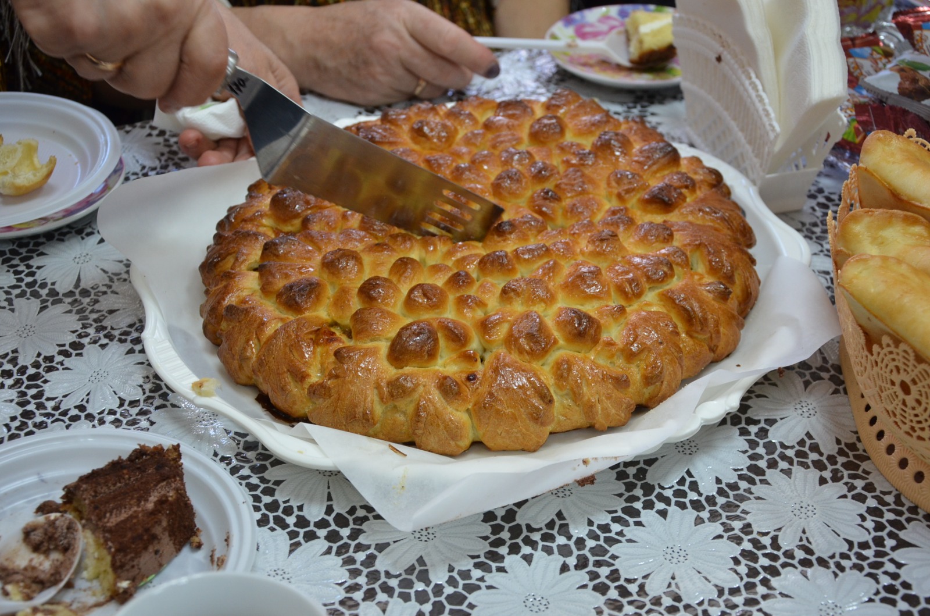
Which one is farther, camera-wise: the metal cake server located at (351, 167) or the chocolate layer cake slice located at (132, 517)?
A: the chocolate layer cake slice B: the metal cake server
B: the metal cake server
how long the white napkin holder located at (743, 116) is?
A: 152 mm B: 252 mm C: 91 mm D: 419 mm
A: 152 mm
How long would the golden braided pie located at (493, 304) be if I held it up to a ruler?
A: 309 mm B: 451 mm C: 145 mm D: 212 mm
A: 309 mm
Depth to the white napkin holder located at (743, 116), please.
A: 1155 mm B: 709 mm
B: 709 mm
